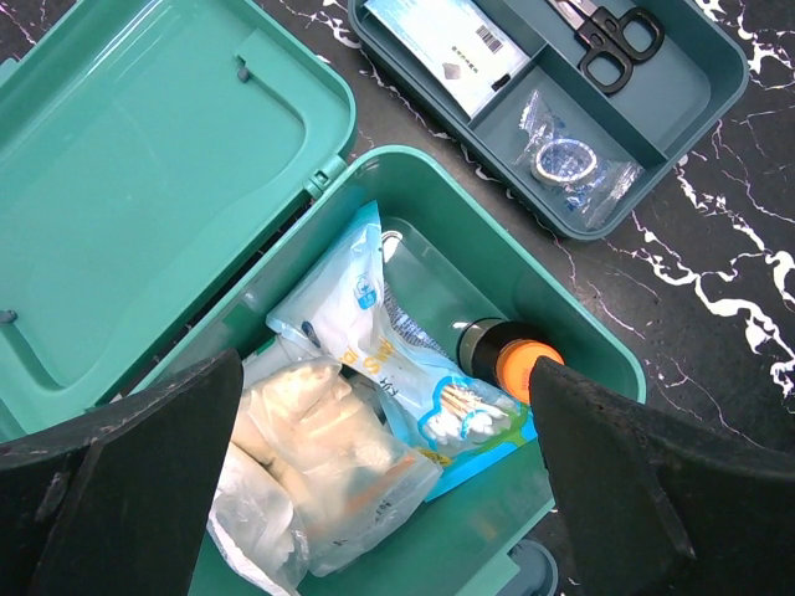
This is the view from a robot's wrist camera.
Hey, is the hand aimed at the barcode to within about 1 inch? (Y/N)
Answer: N
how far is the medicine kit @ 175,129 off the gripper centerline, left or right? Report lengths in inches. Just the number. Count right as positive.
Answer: -4.1
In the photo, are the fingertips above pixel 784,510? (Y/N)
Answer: Y
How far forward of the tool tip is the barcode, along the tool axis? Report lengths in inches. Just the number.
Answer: 10.0
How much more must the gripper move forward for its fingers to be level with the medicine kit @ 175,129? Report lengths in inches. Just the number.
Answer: 5.4
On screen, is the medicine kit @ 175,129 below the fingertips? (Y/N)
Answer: N
